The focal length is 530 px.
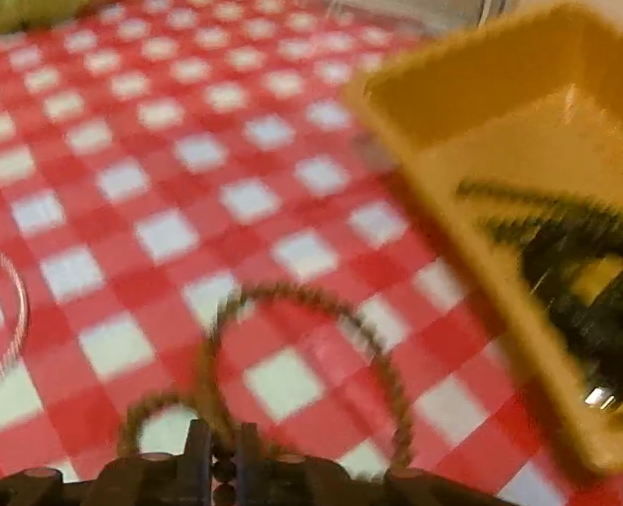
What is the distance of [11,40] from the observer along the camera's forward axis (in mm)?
432

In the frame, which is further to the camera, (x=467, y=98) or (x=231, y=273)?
(x=467, y=98)

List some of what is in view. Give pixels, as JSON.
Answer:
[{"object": "brown beaded necklace", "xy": [305, 310]}]

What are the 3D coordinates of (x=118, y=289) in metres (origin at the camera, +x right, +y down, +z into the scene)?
(-0.094, 0.017, 0.249)

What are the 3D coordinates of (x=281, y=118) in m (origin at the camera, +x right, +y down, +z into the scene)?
(-0.020, -0.098, 0.380)

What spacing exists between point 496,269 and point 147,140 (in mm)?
234

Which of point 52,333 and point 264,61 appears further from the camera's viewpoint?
point 264,61

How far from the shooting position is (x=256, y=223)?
0.976 ft

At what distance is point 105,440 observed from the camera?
192 millimetres

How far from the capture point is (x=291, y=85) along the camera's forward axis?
420 millimetres

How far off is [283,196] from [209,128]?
0.277 feet

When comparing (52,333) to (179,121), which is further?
(179,121)

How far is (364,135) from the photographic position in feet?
1.26

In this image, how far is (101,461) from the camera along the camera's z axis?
0.608 feet

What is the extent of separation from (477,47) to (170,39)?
0.905ft

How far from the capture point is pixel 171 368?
0.22m

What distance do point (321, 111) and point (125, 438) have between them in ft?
0.94

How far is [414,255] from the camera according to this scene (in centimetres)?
30.1
